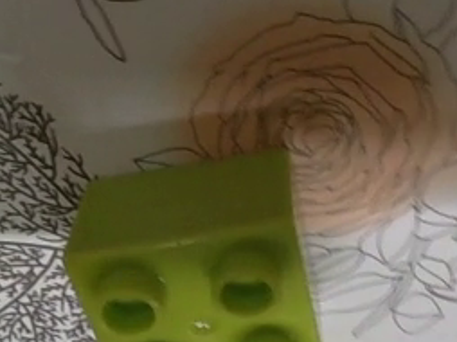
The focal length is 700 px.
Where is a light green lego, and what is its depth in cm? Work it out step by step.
Pixel: (200, 276)
Edge pixels: (83, 306), (304, 266)
Size in the image = sqrt((304 - 83)^2 + (306 - 266)^2) = 225 px
True size ≈ 3.1 cm
Distance = focal length * true size / size in the image = 700 * 3.1 / 225 = 9.6 cm
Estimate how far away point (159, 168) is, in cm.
10.8
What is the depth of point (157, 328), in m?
0.10
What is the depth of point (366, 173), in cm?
11.1
